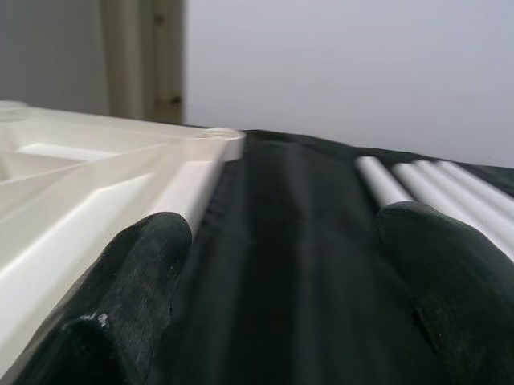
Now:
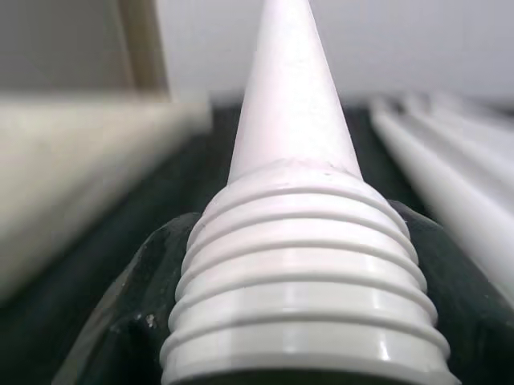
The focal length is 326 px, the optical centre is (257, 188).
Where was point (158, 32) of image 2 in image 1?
[192, 82]
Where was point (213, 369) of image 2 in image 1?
out of view
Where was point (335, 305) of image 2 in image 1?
out of view
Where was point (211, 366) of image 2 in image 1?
out of view
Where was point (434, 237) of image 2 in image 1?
on the gripper
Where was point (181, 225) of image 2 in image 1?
on the gripper
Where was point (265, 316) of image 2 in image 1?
out of view
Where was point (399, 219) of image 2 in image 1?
on the gripper
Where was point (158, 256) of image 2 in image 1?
on the gripper
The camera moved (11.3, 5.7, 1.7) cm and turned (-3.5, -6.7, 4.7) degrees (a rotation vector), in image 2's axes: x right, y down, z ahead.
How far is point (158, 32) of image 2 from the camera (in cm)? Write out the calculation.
Same point in image 1: (192, 82)
Lens distortion: small
With the camera's turn undone = (192, 82) rotated by (3.5, 6.7, -4.7) degrees = (221, 66)
Disparity in x = 221 − 158 = 63 px
Pixels from centre = 221 − 257 = -36 px
Depth = (focal length × move right − pixels from centre × move ahead) / disparity = (326 × 11.3 − (-36) × 1.7) / 63 = (3683.8 − (-61.2)) / 63 = 3745 / 63 = 59.4 cm
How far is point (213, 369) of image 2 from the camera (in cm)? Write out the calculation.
Same point in image 1: out of view, so can't triangulate
Estimated depth ≈ 5.1 cm
